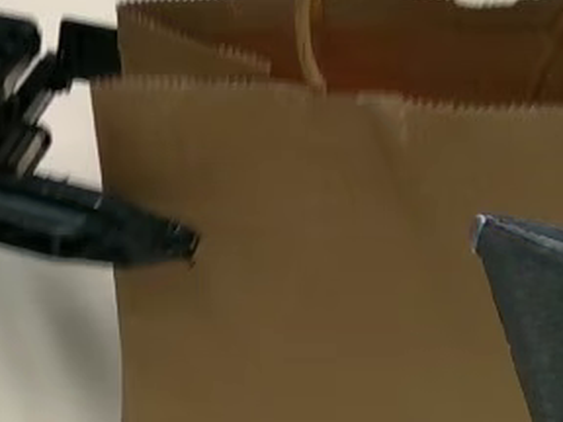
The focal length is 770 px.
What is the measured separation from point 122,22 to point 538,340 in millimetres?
154

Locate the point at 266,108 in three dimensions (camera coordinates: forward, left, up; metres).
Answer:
(0.202, 0.004, 0.027)

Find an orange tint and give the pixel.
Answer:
[403, 61]

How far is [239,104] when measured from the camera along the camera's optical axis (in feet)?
0.66

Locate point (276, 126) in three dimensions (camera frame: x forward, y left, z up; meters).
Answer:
(0.204, 0.002, 0.022)

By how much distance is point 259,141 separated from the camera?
0.681ft

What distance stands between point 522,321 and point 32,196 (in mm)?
146

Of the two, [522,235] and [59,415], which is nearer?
[522,235]

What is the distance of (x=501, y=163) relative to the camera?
0.20 meters

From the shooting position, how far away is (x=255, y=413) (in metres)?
0.27

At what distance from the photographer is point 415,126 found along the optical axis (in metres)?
0.20

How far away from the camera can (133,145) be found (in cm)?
21.1

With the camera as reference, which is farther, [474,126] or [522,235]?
[474,126]

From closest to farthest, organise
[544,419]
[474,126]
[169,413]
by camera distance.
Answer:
[544,419]
[474,126]
[169,413]

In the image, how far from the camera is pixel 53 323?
340 millimetres

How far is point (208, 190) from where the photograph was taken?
21.7 cm

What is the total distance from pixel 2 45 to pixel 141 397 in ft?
0.43

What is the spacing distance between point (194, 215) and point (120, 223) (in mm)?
25
